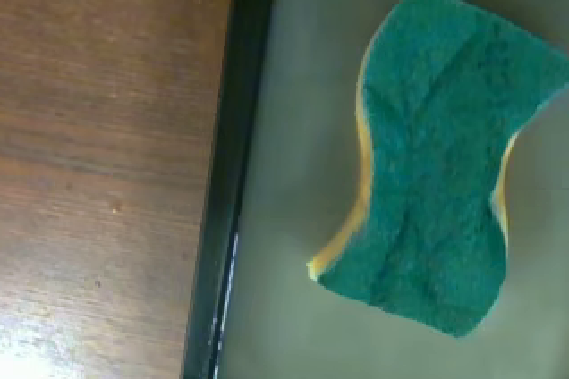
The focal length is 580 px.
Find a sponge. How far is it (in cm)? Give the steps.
Pixel: (458, 77)
Edge pixels: (382, 308), (490, 14)
Size in the image = sqrt((490 - 382)^2 + (308 - 14)^2) = 313 px
True size: about 11.2 cm
Depth = focal length * true size / size in the image = 580 * 11.2 / 313 = 20.8 cm
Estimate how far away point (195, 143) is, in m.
0.25
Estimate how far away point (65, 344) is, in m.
0.28
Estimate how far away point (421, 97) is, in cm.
20.6
